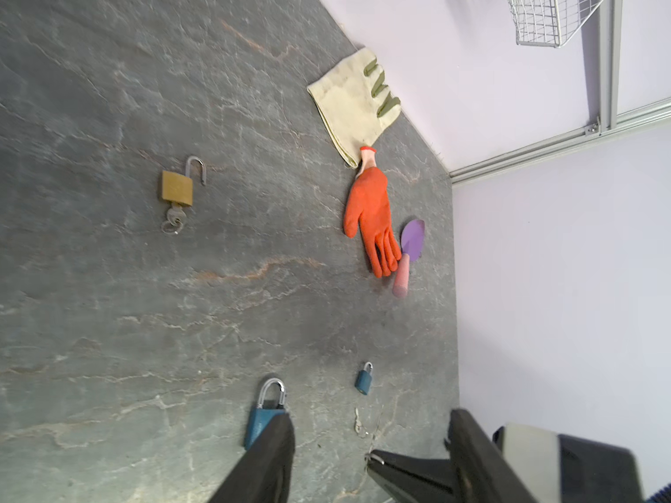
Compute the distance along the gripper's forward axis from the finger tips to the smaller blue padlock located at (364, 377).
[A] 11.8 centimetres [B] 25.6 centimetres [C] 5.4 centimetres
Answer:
B
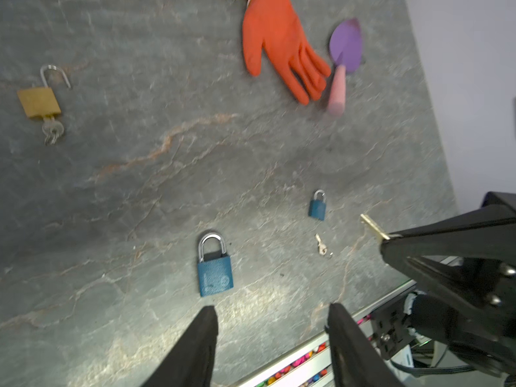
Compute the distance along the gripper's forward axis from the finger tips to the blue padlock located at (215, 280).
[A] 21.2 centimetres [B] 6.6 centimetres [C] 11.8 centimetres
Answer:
C
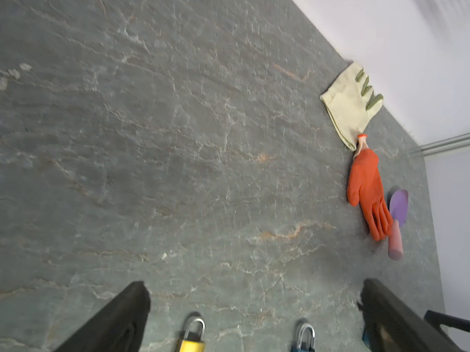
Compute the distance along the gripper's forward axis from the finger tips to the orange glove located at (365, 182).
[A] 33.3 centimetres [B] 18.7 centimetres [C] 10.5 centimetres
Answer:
A
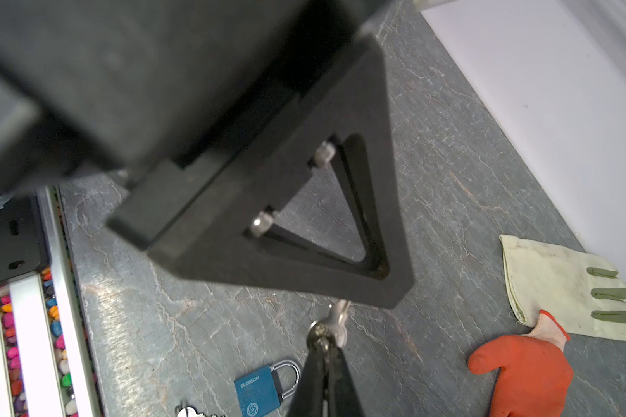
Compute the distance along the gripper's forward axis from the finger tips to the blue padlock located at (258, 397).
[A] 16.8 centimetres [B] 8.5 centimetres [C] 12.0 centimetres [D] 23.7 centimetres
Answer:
B
